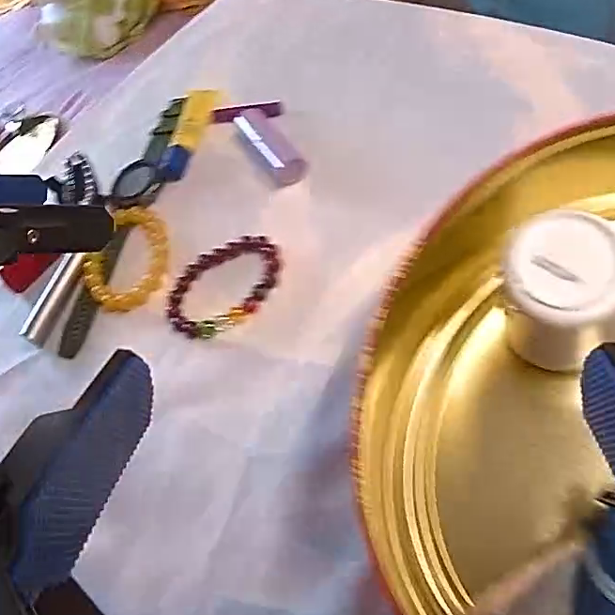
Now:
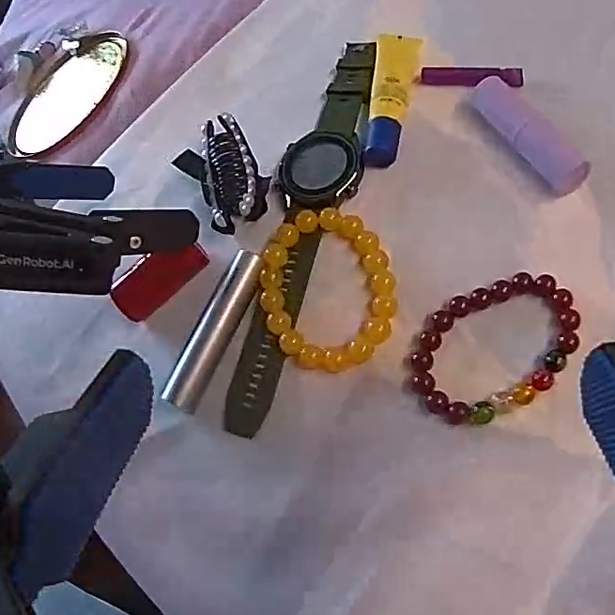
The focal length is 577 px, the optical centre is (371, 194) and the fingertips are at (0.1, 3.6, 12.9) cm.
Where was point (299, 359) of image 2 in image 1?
[105, 304]
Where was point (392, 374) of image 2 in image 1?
[159, 310]
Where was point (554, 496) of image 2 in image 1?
[252, 386]
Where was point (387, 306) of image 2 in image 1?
[160, 266]
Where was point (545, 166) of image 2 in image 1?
[274, 166]
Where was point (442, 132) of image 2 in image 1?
[220, 153]
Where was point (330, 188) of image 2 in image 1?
[139, 195]
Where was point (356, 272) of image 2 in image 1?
[147, 248]
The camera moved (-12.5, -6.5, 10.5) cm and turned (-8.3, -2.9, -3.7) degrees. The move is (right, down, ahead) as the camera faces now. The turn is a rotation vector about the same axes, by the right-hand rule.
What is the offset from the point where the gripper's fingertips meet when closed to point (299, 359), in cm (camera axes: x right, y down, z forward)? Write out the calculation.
Same point in image 1: (105, 304)
Lens distortion: too large to triangulate
Depth by eye ≈ 25.0 cm
Right of the camera ≈ -3.2 cm
Down from the camera ≈ 7.4 cm
From the fingertips = (right, down, depth) − fingertips = (-3.2, 7.4, 25.0) − (0.1, 3.6, 12.9) = (-3.3, 3.8, 12.1) cm
Between the fingers? no
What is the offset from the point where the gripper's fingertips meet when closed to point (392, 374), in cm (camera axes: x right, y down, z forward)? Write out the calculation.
Same point in image 1: (159, 310)
Lens distortion: too large to triangulate
Depth by eye ≈ 24.4 cm
Right of the camera ≈ 0.9 cm
Down from the camera ≈ 7.9 cm
From the fingertips = (right, down, depth) − fingertips = (0.9, 7.9, 24.4) − (0.1, 3.6, 12.9) = (0.8, 4.3, 11.5) cm
Between the fingers? no
